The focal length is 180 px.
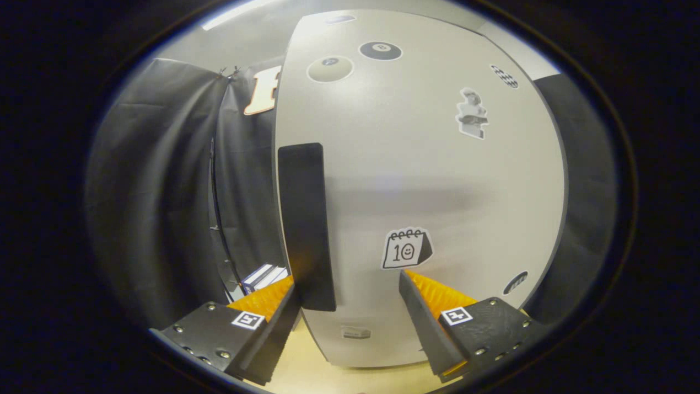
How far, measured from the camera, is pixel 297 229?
11.2 cm

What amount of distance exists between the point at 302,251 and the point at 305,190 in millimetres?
47

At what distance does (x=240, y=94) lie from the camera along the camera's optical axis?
0.60 m

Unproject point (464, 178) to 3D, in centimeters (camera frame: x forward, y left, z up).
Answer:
(12.7, -9.4, 1.9)

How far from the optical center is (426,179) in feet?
0.42

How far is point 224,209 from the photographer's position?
688 millimetres

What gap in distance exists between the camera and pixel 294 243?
0.372ft

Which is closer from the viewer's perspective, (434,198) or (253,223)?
(434,198)

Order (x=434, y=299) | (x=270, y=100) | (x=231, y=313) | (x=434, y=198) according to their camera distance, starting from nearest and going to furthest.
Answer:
(x=231, y=313) < (x=434, y=299) < (x=434, y=198) < (x=270, y=100)

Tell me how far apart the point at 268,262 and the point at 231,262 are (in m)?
0.23

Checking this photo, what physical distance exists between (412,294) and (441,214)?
0.244ft

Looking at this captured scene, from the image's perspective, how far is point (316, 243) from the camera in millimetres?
113

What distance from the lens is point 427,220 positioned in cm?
13.1

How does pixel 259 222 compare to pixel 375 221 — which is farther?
pixel 259 222

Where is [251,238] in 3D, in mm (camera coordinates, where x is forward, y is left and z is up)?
(704, 442, -208)

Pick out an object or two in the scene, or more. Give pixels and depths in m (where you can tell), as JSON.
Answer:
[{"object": "big white door", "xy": [426, 181], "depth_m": 0.128}, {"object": "yellow table", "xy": [305, 371]}, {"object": "small box", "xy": [261, 273]}, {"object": "black handle", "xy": [305, 225], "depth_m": 0.112}, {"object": "black cloth", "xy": [162, 192]}]

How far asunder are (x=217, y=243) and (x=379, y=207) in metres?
0.91

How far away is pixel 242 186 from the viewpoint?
26.51 inches
